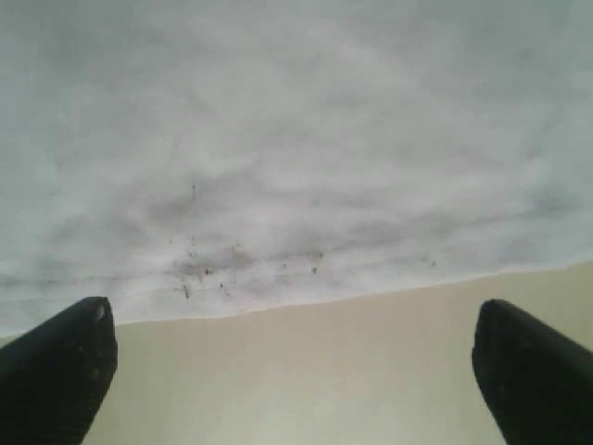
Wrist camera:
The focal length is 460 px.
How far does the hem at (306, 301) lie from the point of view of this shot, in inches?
6.8 in
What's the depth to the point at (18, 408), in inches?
3.2 in
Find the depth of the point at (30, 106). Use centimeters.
15.2 cm
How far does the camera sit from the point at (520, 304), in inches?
6.8 in
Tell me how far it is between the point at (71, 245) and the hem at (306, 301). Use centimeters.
8.9 cm
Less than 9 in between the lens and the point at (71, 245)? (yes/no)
Yes
